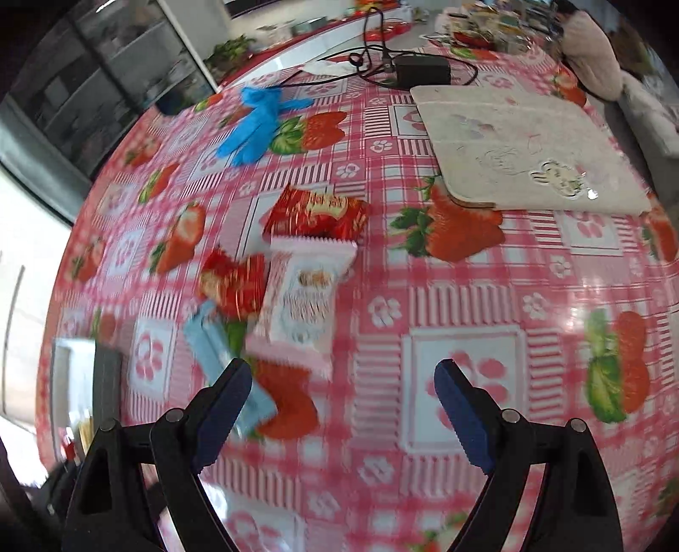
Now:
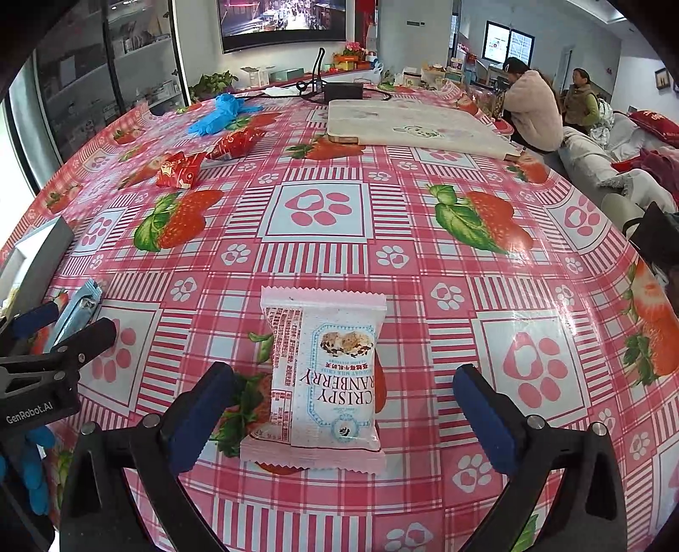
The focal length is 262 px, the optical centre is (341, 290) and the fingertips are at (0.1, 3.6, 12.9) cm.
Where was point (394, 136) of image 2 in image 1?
[537, 194]
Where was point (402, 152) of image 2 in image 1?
[548, 226]
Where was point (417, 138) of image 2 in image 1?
[563, 198]
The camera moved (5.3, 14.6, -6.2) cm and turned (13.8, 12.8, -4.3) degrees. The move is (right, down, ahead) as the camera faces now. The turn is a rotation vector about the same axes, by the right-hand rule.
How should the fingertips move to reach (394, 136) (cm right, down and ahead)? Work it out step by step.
Same point in image 1: (537, 194)
Lens distortion: too large to triangulate
Estimated depth ~ 24.3 cm
Right of the camera ~ 5.6 cm
Down from the camera ~ -16.6 cm
From the fingertips = (right, down, depth) - fingertips = (5.6, -16.6, 24.3) - (0.1, 3.6, 12.9) = (5.5, -20.2, 11.4) cm
Would closing now pinch that exact spot? no
